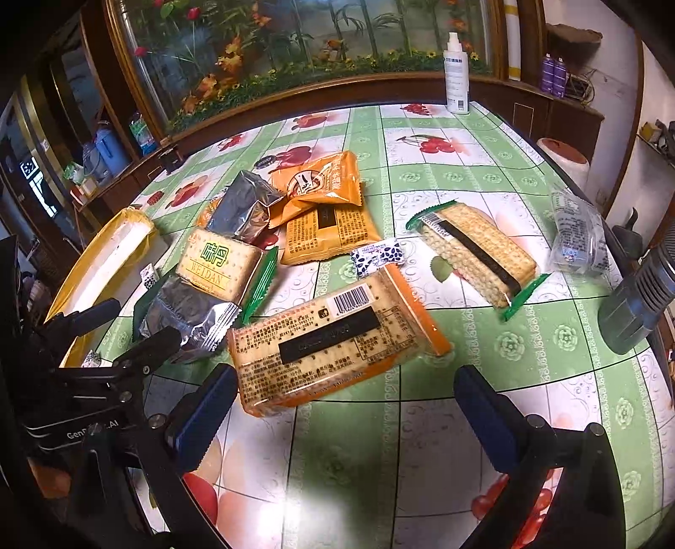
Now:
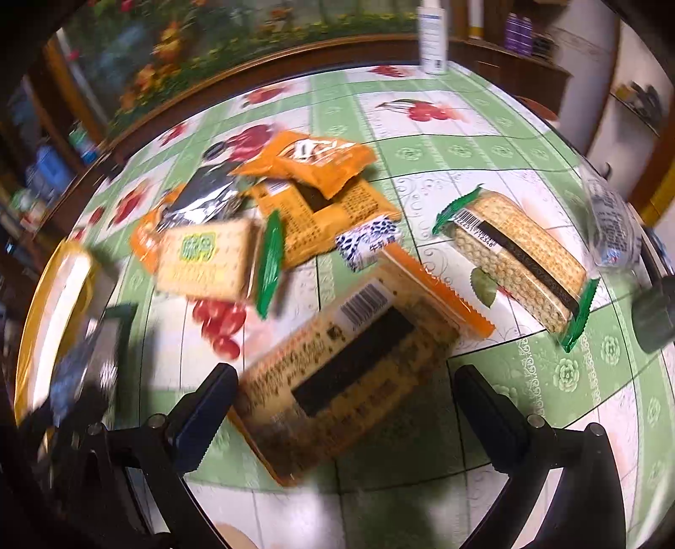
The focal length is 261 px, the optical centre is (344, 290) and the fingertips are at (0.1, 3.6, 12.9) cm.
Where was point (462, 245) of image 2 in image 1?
[427, 238]
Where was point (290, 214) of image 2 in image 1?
[303, 226]
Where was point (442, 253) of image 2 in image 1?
[413, 244]
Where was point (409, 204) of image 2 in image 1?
[398, 211]
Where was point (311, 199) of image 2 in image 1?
[322, 218]
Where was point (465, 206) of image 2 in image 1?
[434, 211]
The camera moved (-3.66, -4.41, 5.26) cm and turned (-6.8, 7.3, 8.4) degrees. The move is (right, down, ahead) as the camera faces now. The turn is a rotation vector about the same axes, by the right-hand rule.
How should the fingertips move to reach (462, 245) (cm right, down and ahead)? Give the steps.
Match in image 1: (427, 238)
Lens distortion: small
Without the rotation = (427, 238) rotated by (6.8, -7.3, -8.4) degrees = (383, 198)
Parallax in x = 383 - 462 = -79 px
Pixels from centre = 383 - 344 = 39 px
Depth = (focal length * move right - pixels from centre * move ahead) / parallax = (261 * (-3.66) - 39 * 5.26) / (-79) = (-955.26 - 205.14) / (-79) = -1160.4 / (-79) = 14.7 cm
Right of the camera ≈ 7.2 cm
Down from the camera ≈ -2.8 cm
From the fingertips = (right, down, depth) - fingertips = (7.2, -2.8, 14.7) - (0.1, 3.6, 12.9) = (7.1, -6.4, 1.8) cm
Between the fingers? no
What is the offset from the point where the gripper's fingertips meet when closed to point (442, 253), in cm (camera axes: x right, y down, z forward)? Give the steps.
Match in image 1: (413, 244)
Lens distortion: small
Without the rotation = (413, 244) rotated by (6.8, -7.3, -8.4) degrees = (370, 205)
Parallax in x = 370 - 442 = -72 px
Pixels from centre = 370 - 344 = 26 px
Depth = (focal length * move right - pixels from centre * move ahead) / parallax = (261 * (-3.66) - 26 * 5.26) / (-72) = (-955.26 - 136.76) / (-72) = -1092.02 / (-72) = 15.2 cm
Right of the camera ≈ 6.0 cm
Down from the camera ≈ -2.3 cm
From the fingertips = (right, down, depth) - fingertips = (6.0, -2.3, 15.2) - (0.1, 3.6, 12.9) = (5.9, -5.9, 2.3) cm
Between the fingers? no
